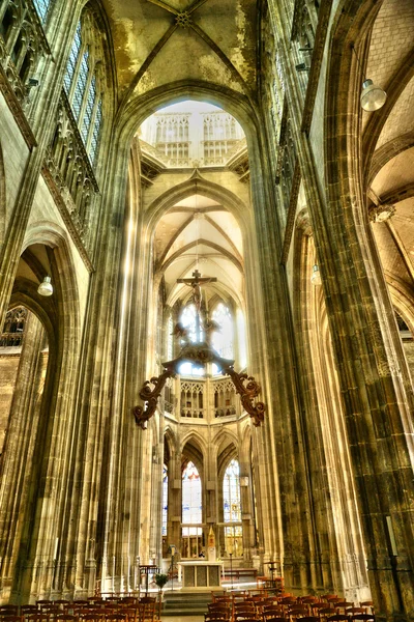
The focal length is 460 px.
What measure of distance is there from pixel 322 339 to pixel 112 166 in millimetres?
9965

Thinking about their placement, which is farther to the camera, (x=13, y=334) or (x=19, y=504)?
(x=13, y=334)

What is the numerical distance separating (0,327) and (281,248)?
388 inches

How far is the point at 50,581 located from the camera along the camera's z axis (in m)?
10.9

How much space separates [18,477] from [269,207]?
13397mm

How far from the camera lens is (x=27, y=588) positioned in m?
10.5

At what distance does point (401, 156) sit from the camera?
39.8 ft

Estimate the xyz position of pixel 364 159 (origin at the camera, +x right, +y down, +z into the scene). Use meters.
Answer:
(3.37, -3.24, 9.75)

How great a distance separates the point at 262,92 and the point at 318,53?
10.6 meters

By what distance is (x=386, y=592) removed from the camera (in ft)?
19.1

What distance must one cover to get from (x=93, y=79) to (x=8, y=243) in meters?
10.6

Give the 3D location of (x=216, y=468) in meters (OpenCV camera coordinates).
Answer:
(0.67, 10.73, 31.27)

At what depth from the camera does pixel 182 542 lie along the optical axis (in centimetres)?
2916

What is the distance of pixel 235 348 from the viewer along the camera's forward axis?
31.5 metres

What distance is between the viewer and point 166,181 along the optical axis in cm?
2417

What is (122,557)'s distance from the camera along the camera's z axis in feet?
50.9

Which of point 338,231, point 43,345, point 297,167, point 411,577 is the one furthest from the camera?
point 43,345

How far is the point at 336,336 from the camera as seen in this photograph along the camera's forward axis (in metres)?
7.43

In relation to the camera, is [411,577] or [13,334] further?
[13,334]

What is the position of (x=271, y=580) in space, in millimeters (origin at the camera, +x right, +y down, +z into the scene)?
(1949, 8093, 13766)

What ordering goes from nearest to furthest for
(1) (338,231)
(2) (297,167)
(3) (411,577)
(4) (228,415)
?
(3) (411,577), (1) (338,231), (2) (297,167), (4) (228,415)

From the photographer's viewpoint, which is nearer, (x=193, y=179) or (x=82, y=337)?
(x=82, y=337)

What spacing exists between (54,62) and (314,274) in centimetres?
804
